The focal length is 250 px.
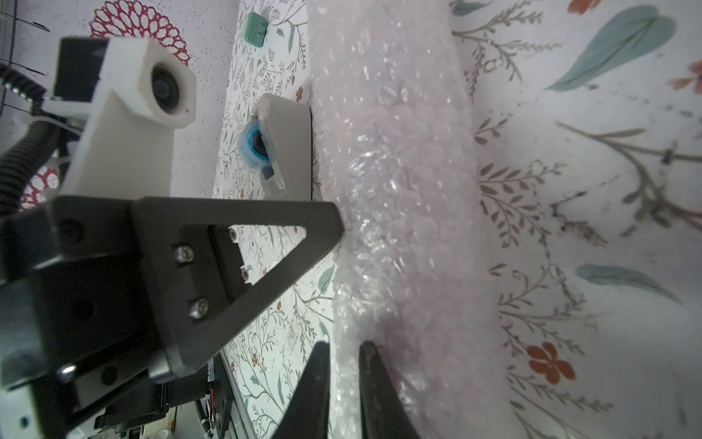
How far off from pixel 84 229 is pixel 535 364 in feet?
0.547

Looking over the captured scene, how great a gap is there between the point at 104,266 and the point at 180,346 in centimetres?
3.4

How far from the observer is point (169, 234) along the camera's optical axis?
90 mm

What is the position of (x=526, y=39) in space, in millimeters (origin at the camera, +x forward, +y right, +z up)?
(117, 81, 78)

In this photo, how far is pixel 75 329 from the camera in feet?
0.224

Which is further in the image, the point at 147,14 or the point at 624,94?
the point at 147,14

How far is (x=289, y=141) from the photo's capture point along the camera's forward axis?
244 millimetres

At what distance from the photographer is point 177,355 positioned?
0.284 ft

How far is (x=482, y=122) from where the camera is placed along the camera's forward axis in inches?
5.11

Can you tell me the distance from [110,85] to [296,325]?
0.220 metres

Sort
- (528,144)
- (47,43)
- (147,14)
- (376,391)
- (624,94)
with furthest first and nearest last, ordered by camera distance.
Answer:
(147,14), (47,43), (528,144), (624,94), (376,391)

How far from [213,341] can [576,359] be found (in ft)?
0.440

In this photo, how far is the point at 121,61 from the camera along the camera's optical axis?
99 millimetres

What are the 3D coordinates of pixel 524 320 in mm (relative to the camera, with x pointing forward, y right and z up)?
(111, 74, -40)

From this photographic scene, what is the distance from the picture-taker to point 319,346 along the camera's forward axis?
0.090 m

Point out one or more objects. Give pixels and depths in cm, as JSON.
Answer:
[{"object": "white-grey tape dispenser", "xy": [284, 149], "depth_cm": 24.0}]

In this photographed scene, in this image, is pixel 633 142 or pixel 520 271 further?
pixel 520 271

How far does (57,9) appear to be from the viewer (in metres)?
0.458
